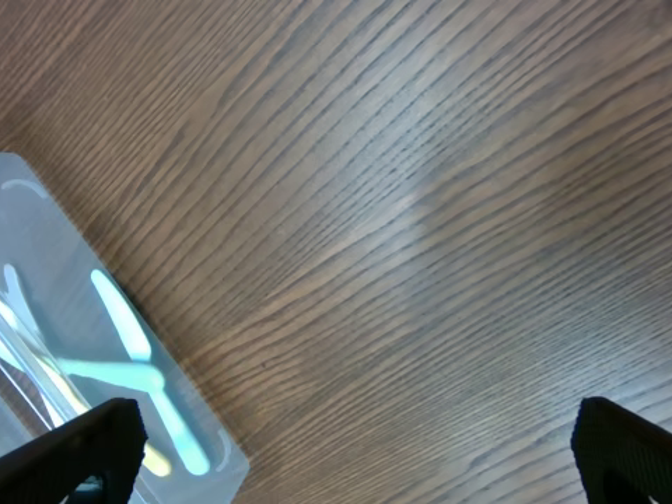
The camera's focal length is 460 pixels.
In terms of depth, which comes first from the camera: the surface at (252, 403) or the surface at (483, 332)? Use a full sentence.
The surface at (252, 403) and the surface at (483, 332) differ in depth, and the closer of them is the surface at (483, 332).
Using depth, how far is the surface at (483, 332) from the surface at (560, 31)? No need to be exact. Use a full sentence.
The distance from the surface at (483, 332) to the surface at (560, 31) is 17 cm.
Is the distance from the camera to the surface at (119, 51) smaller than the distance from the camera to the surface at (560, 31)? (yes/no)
no
